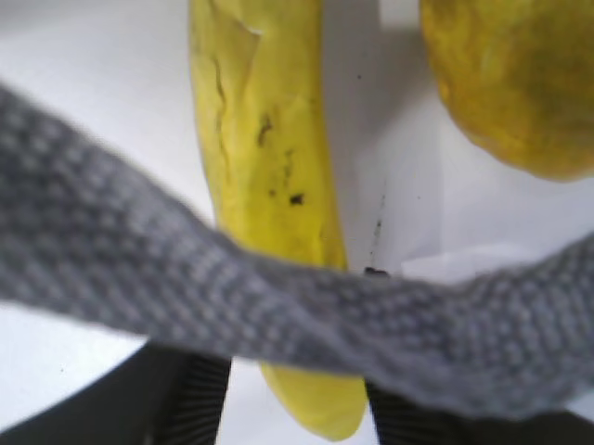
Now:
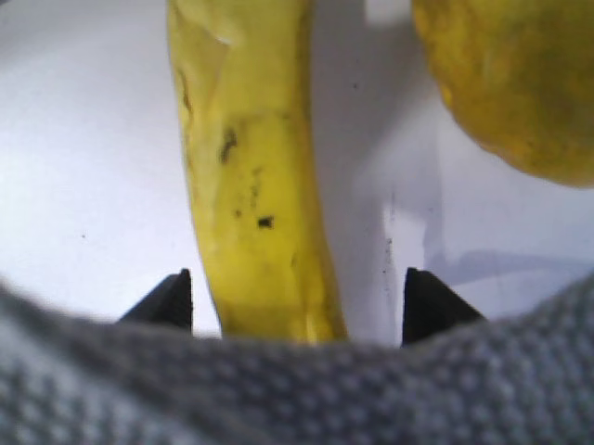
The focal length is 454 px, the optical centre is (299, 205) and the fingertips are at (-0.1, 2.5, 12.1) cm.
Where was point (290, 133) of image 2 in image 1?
[316, 118]
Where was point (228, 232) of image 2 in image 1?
[263, 211]
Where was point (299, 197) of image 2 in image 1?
[325, 178]
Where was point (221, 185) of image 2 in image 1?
[257, 167]
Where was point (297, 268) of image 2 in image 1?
[324, 240]
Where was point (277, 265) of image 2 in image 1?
[305, 239]
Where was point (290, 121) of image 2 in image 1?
[316, 107]
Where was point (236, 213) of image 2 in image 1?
[270, 193]
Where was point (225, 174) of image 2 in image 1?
[260, 157]
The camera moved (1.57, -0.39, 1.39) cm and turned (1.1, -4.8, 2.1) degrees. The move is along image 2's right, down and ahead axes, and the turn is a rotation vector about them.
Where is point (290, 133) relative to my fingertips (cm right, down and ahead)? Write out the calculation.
In image 1: (316, 118)
Lens distortion: small
Without the rotation = (316, 118) rotated by (-1.1, 4.8, -2.1) degrees = (351, 125)
Shift in x = 351 - 290 = 61 px
Pixels from centre = 351 - 299 = 52 px
Depth = (focal length * move right - pixels from centre * move ahead) / shift = (454 * 1.57 - 52 * 1.39) / 61 = (712.78 - 72.28) / 61 = 640.5 / 61 = 10.5 cm
Right of the camera = (x - centre x) * depth / focal length = (290 - 299) * 10.5 / 454 = -0.2 cm
Down from the camera = (y - centre y) * depth / focal length = (133 - 205) * 10.5 / 454 = -1.7 cm
Offset = (right, down, depth) - fingertips = (-0.2, -1.7, 10.5) - (-0.1, 2.5, 12.1) = (-0.1, -4.2, -1.6) cm
If I closed now, would that point be between the fingertips? no
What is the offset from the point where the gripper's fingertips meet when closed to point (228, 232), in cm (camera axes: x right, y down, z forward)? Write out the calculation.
In image 1: (263, 211)
Lens distortion: small
Without the rotation = (263, 211) rotated by (-1.1, 4.8, -2.1) degrees = (301, 220)
Shift in x = 301 - 228 = 73 px
Pixels from centre = 301 - 299 = 2 px
Depth = (focal length * move right - pixels from centre * move ahead) / shift = (454 * 1.57 - 2 * 1.39) / 73 = (712.78 - 2.78) / 73 = 710 / 73 = 9.7 cm
Right of the camera = (x - centre x) * depth / focal length = (228 - 299) * 9.7 / 454 = -1.5 cm
Down from the camera = (y - centre y) * depth / focal length = (232 - 205) * 9.7 / 454 = 0.6 cm
Offset = (right, down, depth) - fingertips = (-1.5, 0.6, 9.7) - (-0.1, 2.5, 12.1) = (-1.4, -1.9, -2.4) cm
If I closed now, would that point be between the fingertips? no
